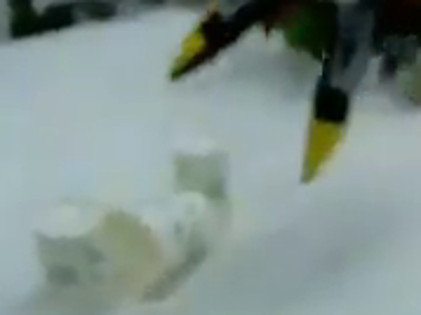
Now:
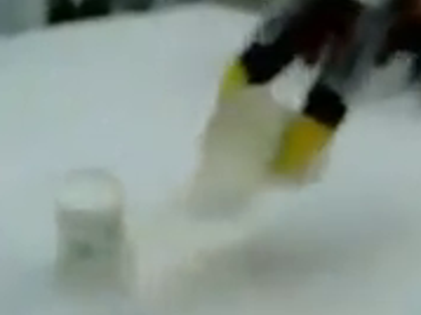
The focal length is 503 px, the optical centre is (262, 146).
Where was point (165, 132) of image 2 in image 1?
[138, 145]
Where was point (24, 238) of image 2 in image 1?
[2, 266]
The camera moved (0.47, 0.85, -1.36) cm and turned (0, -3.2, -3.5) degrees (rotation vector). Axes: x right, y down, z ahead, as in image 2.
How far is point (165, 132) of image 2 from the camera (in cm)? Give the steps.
In image 1: (138, 145)
Lens distortion: small
Without the rotation = (138, 145) rotated by (0, 3.2, 3.5) degrees = (168, 138)
Parallax in y = 138 − 132 = 6 px, too small to triangulate
Estimated depth ≈ 64.5 cm
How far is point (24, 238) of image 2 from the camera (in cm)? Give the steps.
In image 1: (2, 266)
Lens distortion: too large to triangulate
Estimated depth ≈ 42.5 cm
